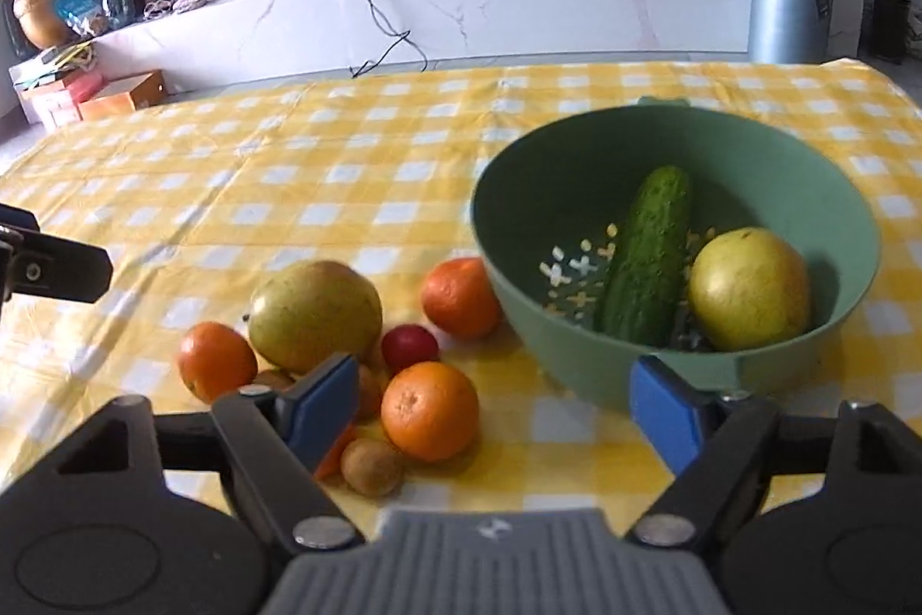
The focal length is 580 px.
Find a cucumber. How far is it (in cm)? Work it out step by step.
Pixel: (649, 255)
Edges: (616, 244), (687, 263)
Size in pixels = sqrt((687 - 616)^2 + (263 - 244)^2) = 73 px
True size ≈ 3.8 cm
Distance = focal length * true size / size in pixels = 580 * 3.8 / 73 = 30.2 cm
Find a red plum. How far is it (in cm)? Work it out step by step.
Pixel: (411, 346)
Edges: (382, 355), (435, 337)
Size in pixels = sqrt((435 - 382)^2 + (355 - 337)^2) = 56 px
True size ≈ 2.8 cm
Distance = focal length * true size / size in pixels = 580 * 2.8 / 56 = 29.0 cm
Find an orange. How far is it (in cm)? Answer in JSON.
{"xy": [430, 410], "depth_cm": 23.2}
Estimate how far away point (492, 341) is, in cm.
30.4
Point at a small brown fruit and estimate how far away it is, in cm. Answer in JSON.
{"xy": [372, 468], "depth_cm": 22.3}
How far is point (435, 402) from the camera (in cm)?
23.3
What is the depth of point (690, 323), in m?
0.296
